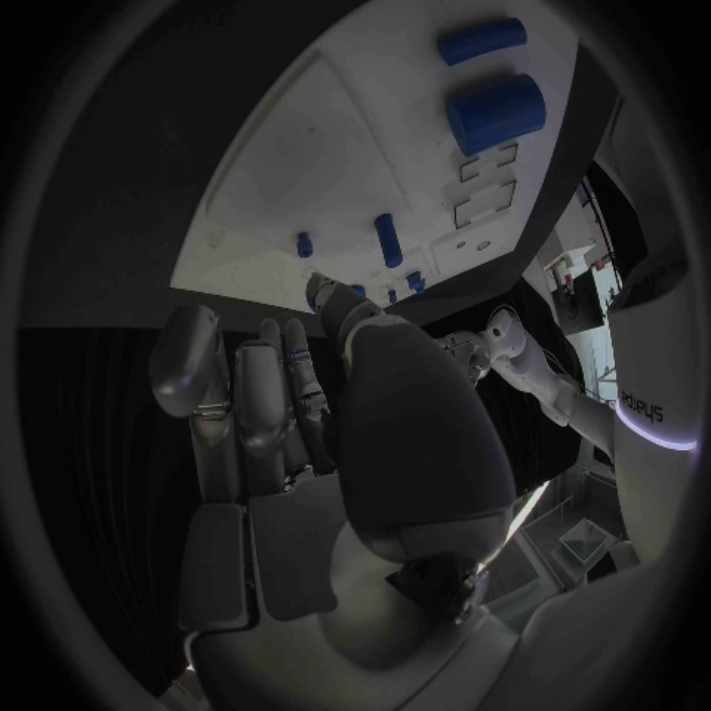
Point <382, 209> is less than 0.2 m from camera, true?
yes

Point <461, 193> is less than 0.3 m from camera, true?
yes

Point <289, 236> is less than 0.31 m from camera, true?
yes

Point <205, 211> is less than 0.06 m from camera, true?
no

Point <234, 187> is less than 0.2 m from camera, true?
yes

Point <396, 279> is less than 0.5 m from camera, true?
yes

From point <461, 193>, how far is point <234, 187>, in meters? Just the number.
0.175

